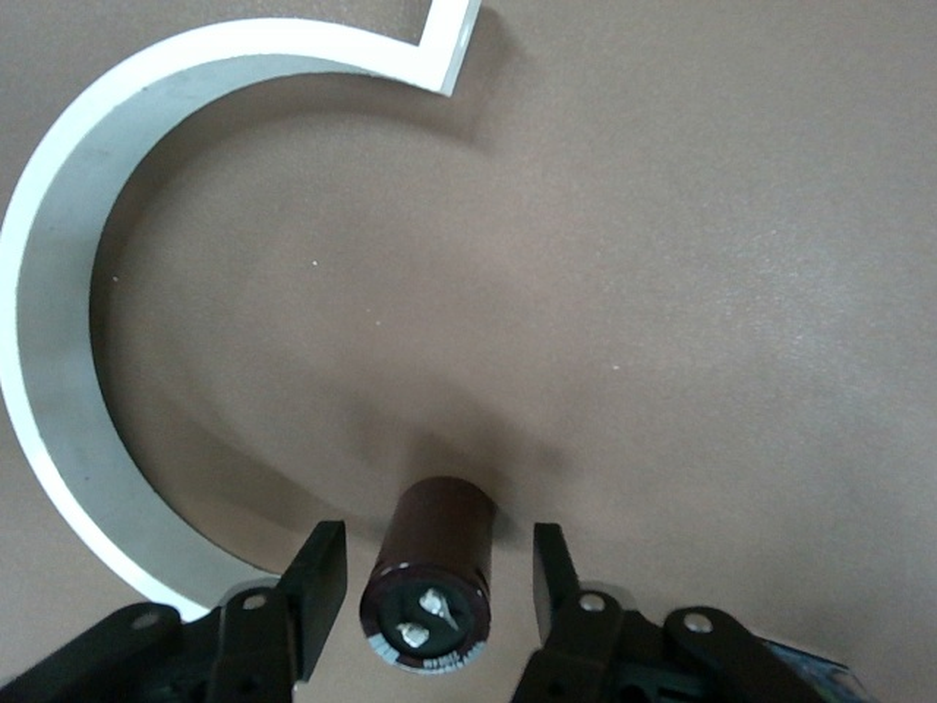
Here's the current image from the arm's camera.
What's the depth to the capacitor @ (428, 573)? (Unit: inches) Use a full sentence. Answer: In camera coordinates, the capacitor @ (428, 573) has a depth of 4.7 in.
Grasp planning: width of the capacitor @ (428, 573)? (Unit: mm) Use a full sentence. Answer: The capacitor @ (428, 573) measures 26 mm across.
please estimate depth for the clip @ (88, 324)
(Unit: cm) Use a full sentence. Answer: Relative to the camera, the clip @ (88, 324) sits at a depth of 15.7 cm.
